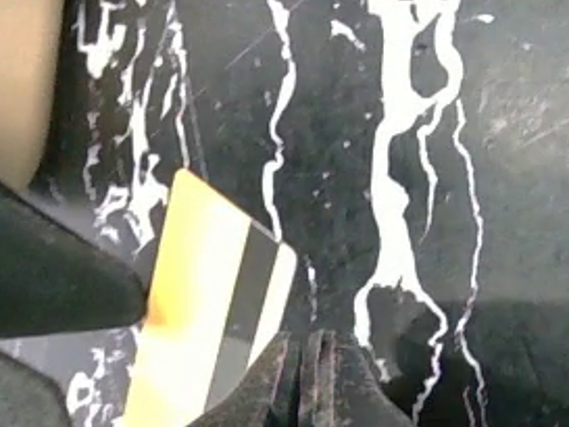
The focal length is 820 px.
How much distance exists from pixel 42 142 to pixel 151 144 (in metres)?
0.063

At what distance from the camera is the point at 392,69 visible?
15.4 cm

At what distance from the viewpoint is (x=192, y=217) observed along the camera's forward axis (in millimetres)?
210

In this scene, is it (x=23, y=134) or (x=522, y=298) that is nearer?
(x=522, y=298)

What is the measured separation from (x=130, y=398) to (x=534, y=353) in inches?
5.53

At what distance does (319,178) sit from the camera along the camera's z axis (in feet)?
0.559

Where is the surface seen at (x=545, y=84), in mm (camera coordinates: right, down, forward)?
(41, -20, 127)

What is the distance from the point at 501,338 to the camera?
0.435 feet

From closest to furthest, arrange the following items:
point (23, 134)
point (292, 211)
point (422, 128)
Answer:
point (422, 128)
point (292, 211)
point (23, 134)

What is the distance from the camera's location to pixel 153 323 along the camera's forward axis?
226 mm

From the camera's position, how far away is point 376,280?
156 millimetres

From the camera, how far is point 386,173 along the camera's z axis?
155 millimetres

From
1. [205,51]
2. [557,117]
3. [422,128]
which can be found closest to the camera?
[557,117]

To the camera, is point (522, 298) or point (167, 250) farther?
point (167, 250)

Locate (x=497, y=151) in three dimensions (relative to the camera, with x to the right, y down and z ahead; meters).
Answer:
(0.035, -0.010, 0.134)

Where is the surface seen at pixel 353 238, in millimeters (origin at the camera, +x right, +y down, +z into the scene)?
(14, 5, 162)

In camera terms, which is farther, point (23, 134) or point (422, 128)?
point (23, 134)

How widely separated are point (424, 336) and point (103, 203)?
13.4 centimetres

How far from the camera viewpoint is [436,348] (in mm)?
144

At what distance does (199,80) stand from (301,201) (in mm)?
52

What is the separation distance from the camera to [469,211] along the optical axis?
13.8 centimetres
